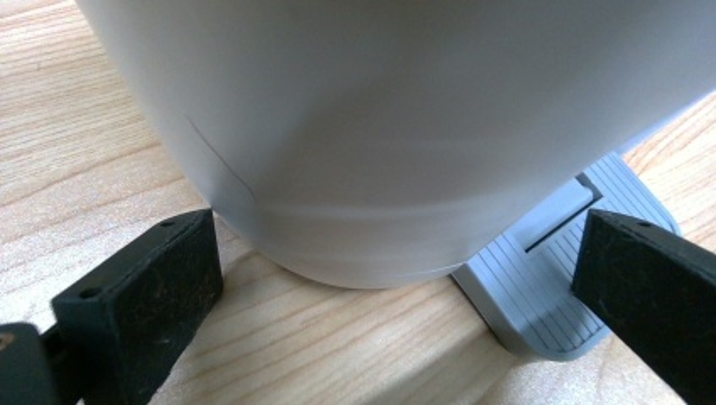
> What depth would a depth sensor at the camera report for the ribbed pedal at pixel (542,287)? Answer in cm. Digits only.
8.3
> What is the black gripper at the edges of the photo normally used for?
Grasping and holding objects.
> Farther one, pixel (644,270) or pixel (507,338)?
pixel (507,338)
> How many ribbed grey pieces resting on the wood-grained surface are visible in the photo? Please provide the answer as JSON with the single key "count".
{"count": 1}
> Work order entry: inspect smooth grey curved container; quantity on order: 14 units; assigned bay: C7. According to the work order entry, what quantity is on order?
The quantity on order is 14 units.
> Tell me how far into the scene pixel (32,103) sits, measured from the camera. Answer in cm. Digits only.
11.3
> What's the spatial distance between pixel (412,360) and the ribbed pedal at pixel (542,287)? Answer in cm. Digits only.
3.5
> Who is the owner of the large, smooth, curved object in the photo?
Cannot be determined from the photo.
